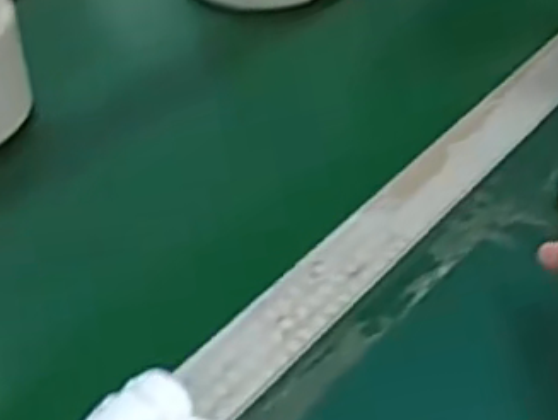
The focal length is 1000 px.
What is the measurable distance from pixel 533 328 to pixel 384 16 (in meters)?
0.62

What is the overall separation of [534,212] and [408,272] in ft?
0.29

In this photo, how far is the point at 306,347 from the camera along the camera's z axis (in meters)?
0.50

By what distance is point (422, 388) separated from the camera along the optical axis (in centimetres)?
47.7

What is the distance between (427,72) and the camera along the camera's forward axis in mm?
1046

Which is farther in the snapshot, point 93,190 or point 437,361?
point 93,190

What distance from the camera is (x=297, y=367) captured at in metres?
0.49

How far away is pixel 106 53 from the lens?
31.57 inches

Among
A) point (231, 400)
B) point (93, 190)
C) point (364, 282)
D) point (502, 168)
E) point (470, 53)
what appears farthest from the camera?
point (470, 53)

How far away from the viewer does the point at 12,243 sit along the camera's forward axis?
701 millimetres

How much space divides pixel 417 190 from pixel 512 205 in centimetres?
5.7

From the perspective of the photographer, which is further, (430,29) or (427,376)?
(430,29)

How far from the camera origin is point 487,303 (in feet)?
1.70

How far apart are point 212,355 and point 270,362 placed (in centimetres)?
3.1

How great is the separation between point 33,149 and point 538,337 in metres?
0.39

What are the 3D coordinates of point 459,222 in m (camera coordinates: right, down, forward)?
(0.105, 0.007, 0.580)

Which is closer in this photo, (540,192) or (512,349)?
(512,349)

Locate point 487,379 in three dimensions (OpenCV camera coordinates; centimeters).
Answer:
(9.9, 8.0, 47.7)

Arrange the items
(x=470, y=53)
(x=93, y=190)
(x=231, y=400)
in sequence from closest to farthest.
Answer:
(x=231, y=400), (x=93, y=190), (x=470, y=53)

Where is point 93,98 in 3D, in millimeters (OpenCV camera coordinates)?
(-140, -84, 755)

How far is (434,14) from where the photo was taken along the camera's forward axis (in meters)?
1.04

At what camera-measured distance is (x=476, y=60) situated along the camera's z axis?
1028mm

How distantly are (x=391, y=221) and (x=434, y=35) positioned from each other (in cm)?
51.2
